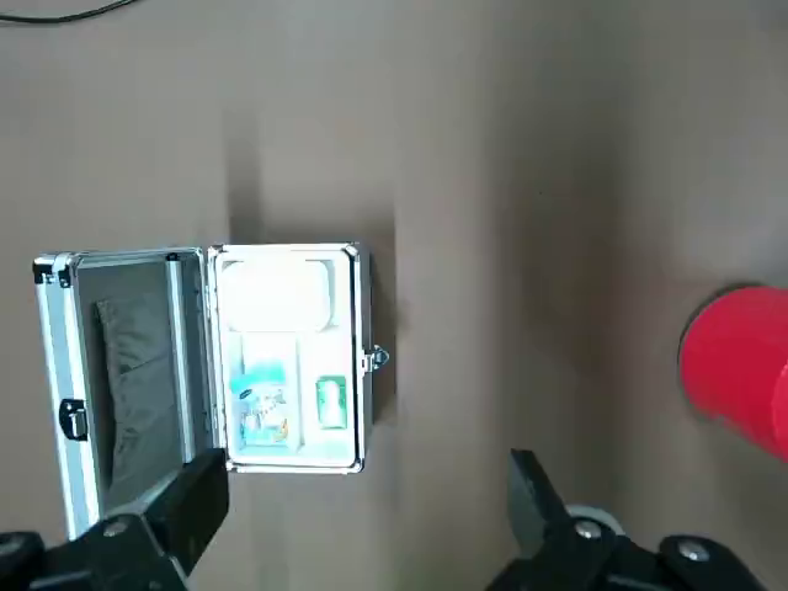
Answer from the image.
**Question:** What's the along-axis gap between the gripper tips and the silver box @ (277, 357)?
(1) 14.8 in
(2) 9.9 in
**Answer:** 1

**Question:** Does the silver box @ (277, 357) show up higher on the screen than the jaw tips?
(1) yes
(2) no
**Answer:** 1

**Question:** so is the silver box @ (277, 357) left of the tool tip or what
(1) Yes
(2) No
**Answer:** 1

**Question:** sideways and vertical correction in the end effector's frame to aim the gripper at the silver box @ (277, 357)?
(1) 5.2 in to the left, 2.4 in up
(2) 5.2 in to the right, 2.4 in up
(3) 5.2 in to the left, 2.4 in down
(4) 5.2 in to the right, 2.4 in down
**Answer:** 3

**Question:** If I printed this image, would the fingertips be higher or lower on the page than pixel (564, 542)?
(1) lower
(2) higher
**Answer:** 2

